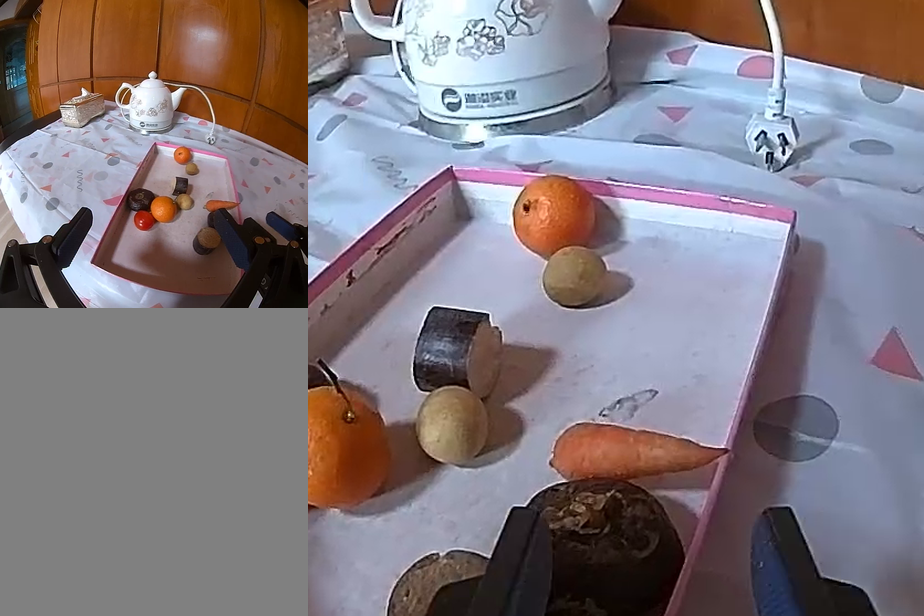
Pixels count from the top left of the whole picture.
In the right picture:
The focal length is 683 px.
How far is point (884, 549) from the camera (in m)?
0.20
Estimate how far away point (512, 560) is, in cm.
9.8
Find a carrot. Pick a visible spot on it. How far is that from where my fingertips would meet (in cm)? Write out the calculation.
Where the fingertips would meet: pixel (654, 530), depth ≈ 12.9 cm
Carrot: pixel (637, 451), depth ≈ 21.4 cm
Ahead = object depth - fingertip depth = 21.4 - 12.9 = 8.5 cm
Right of the fingertips ≈ -0.4 cm
Down from the fingertips ≈ -0.2 cm
Total distance = √(ahead² + right² + down²) = √(8.5² + (-0.4)² + (-0.2)²) = 8.5 cm
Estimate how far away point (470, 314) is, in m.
0.24
